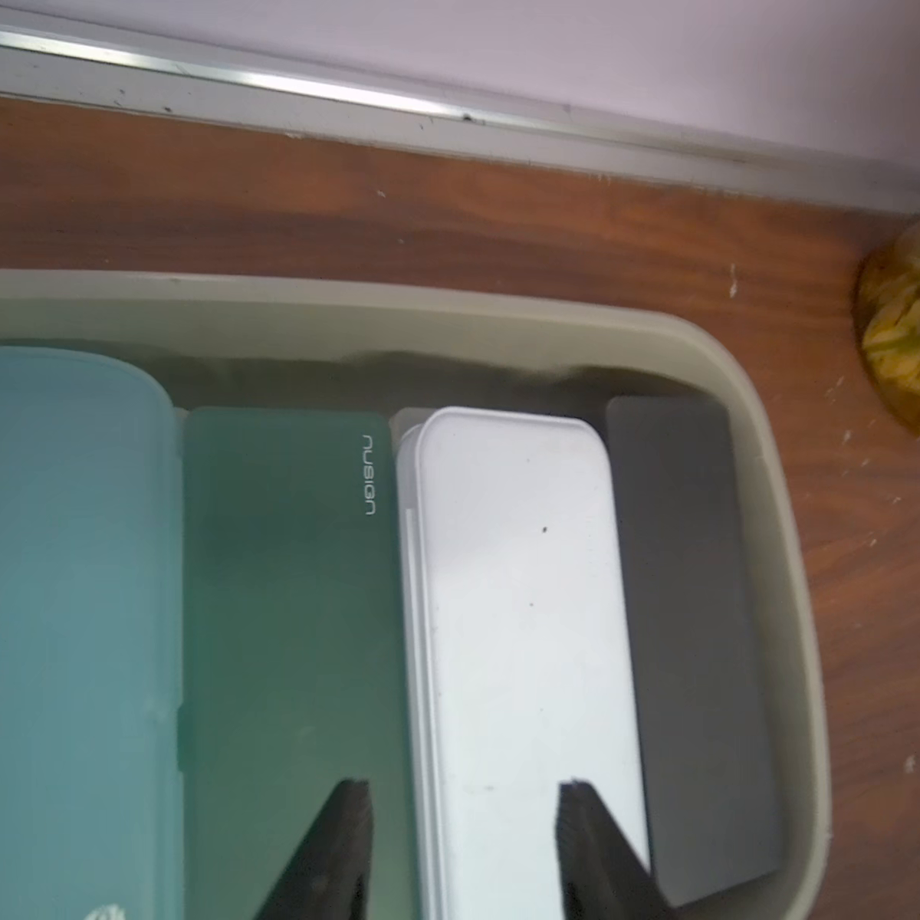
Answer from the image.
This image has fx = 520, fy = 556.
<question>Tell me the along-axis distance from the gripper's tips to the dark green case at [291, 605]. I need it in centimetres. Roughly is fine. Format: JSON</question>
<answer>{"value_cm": 7}</answer>
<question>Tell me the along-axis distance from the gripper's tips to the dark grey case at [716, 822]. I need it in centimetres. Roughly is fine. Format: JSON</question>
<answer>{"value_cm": 7}</answer>
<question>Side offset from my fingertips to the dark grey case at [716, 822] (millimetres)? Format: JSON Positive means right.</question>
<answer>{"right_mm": 108}</answer>
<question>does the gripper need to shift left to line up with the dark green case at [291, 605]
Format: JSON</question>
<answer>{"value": true}</answer>
